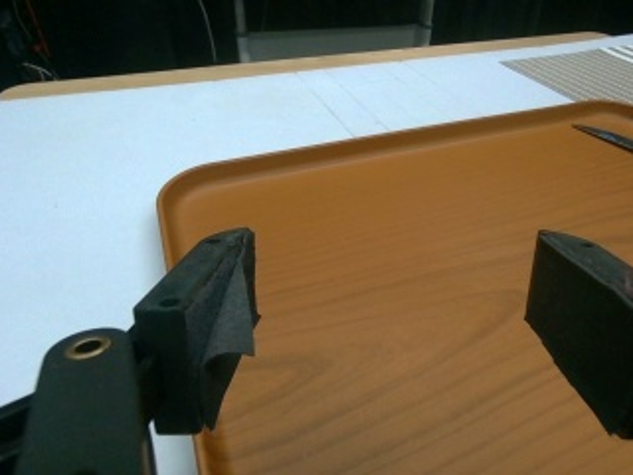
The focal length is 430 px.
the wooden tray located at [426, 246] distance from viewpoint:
22.5cm
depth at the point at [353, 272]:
21.1cm
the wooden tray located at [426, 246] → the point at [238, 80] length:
28.4cm
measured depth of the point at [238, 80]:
42.1cm
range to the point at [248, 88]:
40.2cm
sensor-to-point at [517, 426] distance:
14.9cm
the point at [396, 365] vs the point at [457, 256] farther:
The point at [457, 256]
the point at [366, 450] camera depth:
14.5cm
